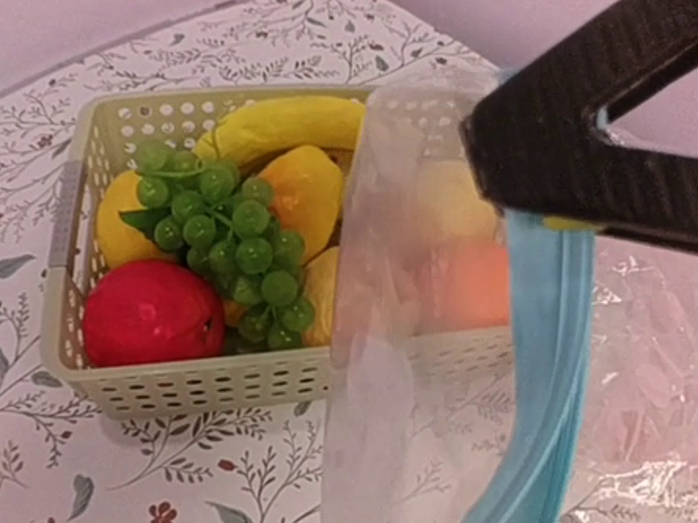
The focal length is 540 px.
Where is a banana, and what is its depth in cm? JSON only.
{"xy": [268, 128], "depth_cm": 30.2}
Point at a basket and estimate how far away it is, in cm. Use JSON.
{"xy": [268, 379], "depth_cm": 26.5}
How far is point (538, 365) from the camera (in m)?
0.077
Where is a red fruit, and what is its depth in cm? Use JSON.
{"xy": [150, 310], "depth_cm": 25.2}
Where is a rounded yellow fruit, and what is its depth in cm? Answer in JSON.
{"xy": [307, 179], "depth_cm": 29.4}
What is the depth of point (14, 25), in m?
0.400
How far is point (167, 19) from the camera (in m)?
0.539
